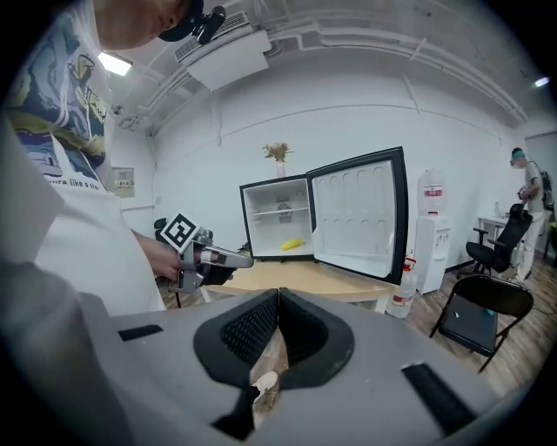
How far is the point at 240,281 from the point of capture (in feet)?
1.959

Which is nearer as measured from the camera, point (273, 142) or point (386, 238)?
point (386, 238)

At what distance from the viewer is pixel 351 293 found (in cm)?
41.6

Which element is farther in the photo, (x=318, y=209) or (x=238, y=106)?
(x=238, y=106)

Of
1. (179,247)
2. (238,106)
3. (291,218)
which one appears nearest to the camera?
(179,247)

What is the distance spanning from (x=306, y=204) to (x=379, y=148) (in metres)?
1.055

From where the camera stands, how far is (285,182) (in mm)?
669

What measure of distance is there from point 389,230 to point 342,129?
1.297 meters

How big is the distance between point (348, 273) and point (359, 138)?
1.327m

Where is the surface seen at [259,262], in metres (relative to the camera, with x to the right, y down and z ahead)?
(-0.123, 0.232, 0.795)

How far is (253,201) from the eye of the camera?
2.677 ft

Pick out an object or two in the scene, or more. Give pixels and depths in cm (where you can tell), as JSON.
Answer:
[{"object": "water dispenser", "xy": [433, 229]}, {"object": "corn", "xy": [291, 244], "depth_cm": 81.6}]

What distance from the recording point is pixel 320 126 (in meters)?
1.171

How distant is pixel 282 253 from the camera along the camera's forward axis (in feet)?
2.539

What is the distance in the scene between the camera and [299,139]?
1251 mm

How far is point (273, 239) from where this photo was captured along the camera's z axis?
950mm

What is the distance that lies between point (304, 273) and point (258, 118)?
172.0 centimetres

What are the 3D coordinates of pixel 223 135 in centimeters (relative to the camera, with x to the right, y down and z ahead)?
(-74.3, -118.4, 146.7)
